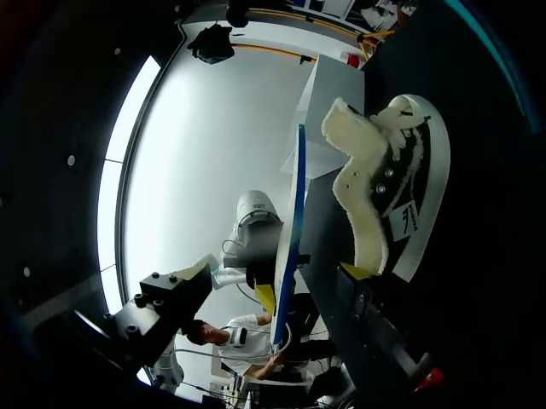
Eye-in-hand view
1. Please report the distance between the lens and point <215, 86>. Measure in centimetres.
~152.1 centimetres.
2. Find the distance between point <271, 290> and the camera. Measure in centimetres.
~19.7 centimetres.
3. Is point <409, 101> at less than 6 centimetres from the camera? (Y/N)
N.
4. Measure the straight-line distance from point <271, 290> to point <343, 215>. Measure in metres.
~0.260 metres.
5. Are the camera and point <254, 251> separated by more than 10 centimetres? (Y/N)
Y.
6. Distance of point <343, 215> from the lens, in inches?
~15.3 inches.
